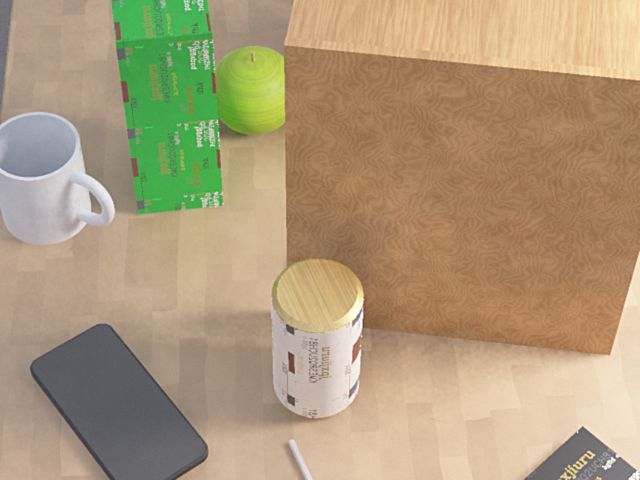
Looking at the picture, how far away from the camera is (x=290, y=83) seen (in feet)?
3.288

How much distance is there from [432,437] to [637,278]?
232mm

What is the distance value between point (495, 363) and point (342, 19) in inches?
13.22

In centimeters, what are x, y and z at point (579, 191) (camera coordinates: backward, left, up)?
(-104.9, -18.0, 3.4)

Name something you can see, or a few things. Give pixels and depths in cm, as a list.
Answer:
- phone (118, 408): 115.1 cm
- can (316, 337): 106.7 cm

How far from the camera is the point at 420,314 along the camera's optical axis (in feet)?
3.889

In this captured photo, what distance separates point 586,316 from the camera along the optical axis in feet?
3.804

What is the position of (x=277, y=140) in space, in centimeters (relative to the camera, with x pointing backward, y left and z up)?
(-133.4, 3.7, 8.8)

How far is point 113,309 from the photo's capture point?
121.9 centimetres

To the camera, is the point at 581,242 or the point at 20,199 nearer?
the point at 581,242

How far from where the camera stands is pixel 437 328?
119.7cm

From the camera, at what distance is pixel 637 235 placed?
107.7cm

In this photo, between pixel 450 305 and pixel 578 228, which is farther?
pixel 450 305

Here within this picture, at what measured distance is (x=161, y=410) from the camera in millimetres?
1150

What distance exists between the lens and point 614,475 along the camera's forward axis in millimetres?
1108

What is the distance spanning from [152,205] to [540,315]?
1.115ft

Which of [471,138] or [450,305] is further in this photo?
[450,305]

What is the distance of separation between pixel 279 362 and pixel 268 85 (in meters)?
0.278
